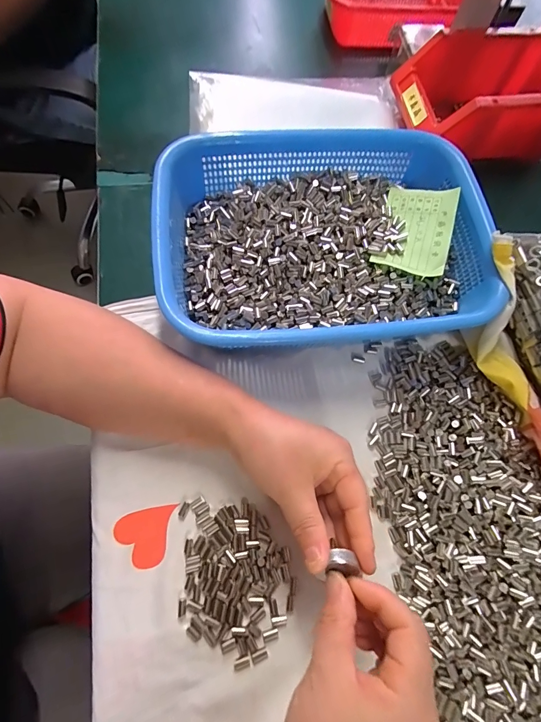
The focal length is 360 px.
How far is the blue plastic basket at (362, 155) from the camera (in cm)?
33.4
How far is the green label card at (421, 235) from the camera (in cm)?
34.0
